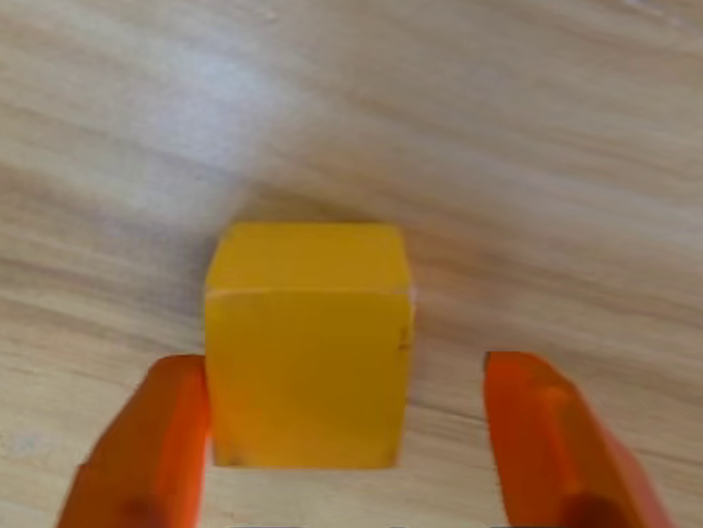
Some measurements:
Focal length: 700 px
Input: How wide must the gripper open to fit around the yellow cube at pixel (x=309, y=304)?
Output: 3.7 cm.
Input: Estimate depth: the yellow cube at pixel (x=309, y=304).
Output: 12.3 cm.
